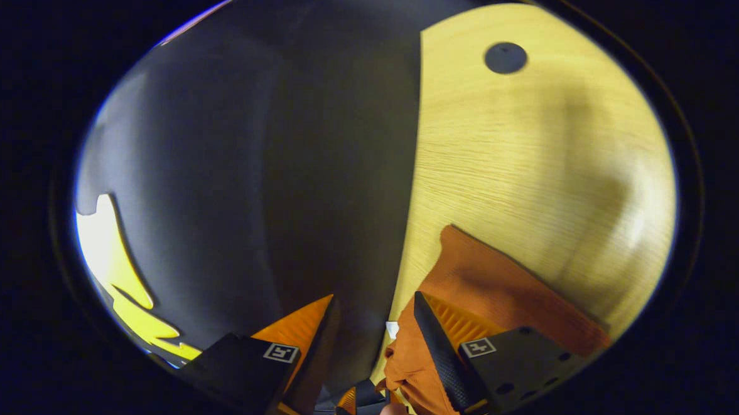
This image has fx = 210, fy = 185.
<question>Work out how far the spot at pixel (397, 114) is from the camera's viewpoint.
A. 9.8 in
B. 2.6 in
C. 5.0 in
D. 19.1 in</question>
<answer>A.</answer>
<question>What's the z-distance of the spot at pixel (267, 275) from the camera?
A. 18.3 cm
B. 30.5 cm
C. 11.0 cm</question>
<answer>A.</answer>
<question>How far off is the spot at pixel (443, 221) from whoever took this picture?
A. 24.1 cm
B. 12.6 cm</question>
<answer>A.</answer>
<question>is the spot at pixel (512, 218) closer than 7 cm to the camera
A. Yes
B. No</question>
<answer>B.</answer>
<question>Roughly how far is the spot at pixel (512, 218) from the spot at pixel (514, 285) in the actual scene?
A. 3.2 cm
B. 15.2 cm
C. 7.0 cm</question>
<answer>C.</answer>
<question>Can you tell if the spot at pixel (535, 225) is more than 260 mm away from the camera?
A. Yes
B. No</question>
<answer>B.</answer>
